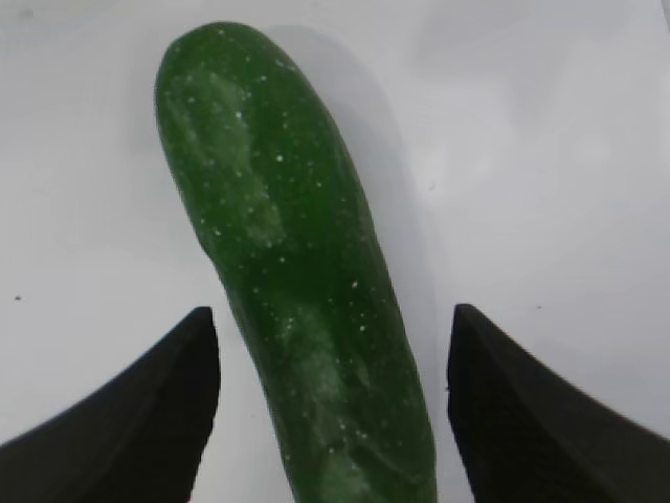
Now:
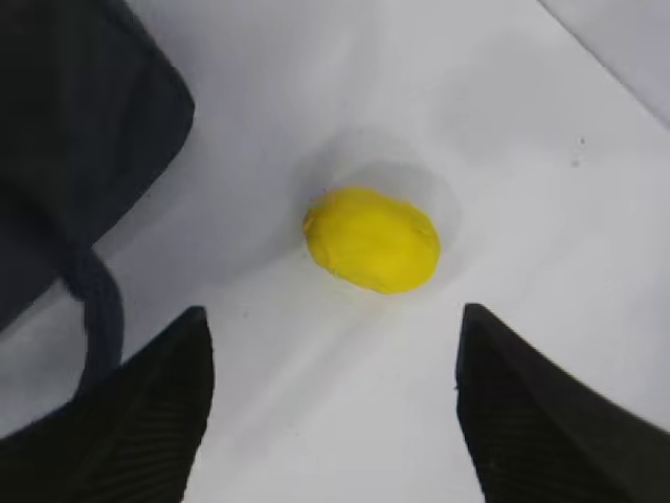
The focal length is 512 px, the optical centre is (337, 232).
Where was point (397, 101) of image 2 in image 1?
out of view
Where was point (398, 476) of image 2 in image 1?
out of view
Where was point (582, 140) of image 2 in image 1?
out of view
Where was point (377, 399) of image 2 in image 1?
out of view
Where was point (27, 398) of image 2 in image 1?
out of view
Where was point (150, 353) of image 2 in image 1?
on the gripper
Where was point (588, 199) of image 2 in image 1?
out of view
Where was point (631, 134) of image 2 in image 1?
out of view
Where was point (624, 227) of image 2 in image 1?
out of view
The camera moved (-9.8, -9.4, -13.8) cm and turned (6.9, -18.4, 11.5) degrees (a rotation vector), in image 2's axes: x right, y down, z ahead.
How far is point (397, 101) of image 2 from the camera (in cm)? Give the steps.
In image 1: out of view, so can't triangulate
Depth by eye: about 31.7 cm
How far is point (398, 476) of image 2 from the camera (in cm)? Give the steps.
In image 1: out of view, so can't triangulate
Depth by eye: about 29.5 cm
